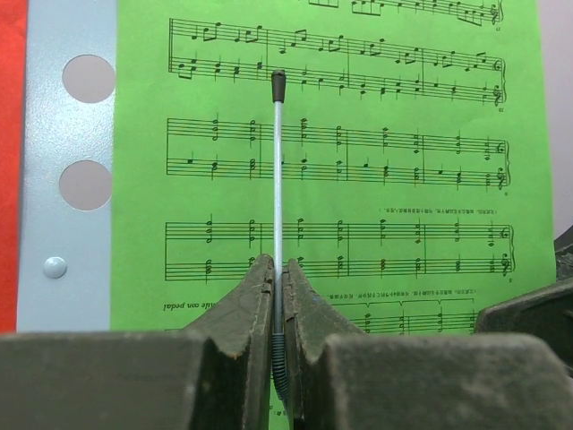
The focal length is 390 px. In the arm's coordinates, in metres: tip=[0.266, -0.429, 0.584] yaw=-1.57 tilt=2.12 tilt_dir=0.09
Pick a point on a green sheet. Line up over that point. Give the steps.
Green sheet: pixel (418, 175)
Where the gripper would land: (277, 264)
Gap right in the picture ≈ 0.062 m
Gap up in the picture ≈ 0.045 m
Picture right, in the arm's axes = (cos(yaw), sin(yaw)) = (cos(-1.57), sin(-1.57)) = (0.001, -1.000)
Picture up, in the arm's axes = (-sin(yaw), cos(yaw)) = (1.000, 0.001)
Move = gap right · picture right + gap up · picture up = 0.062 · (0.001, -1.000) + 0.045 · (1.000, 0.001) = (0.045, -0.062) m
New position = tip + move = (0.266, -0.429) + (0.045, -0.062) = (0.311, -0.491) m
Distance to move = √(0.045² + (-0.062)²) = 0.077 m
Lined up before the move (within 0.02 m)? 0.077 ≥ 0.02, so no
